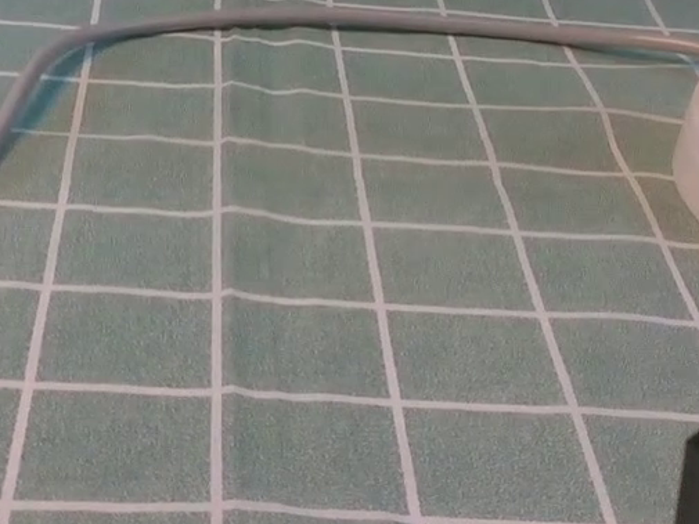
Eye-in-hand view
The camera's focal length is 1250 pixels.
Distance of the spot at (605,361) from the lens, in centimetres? Close to 35.8 cm.
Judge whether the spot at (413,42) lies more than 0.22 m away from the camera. Yep
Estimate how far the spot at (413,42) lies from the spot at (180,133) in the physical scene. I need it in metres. Somewhere around 0.119 m.
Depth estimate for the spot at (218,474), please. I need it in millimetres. Looks like 308 mm.
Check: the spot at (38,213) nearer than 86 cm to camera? Yep
